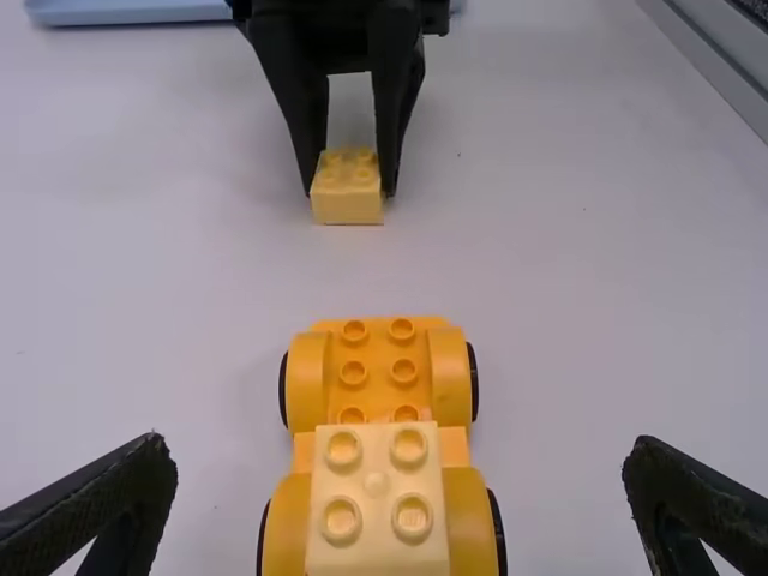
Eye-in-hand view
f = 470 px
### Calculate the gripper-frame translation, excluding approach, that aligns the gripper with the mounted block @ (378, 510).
0.4 cm left, then 2.0 cm down.

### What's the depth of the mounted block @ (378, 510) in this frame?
About 10.8 cm.

